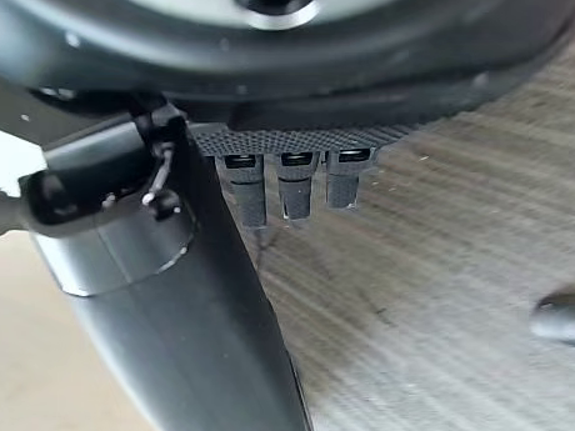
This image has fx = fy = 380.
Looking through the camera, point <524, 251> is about 585 mm away.
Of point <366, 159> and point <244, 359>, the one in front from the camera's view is point <244, 359>.
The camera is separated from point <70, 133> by 58 mm.
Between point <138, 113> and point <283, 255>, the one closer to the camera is point <138, 113>.
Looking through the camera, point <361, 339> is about 703 mm away.
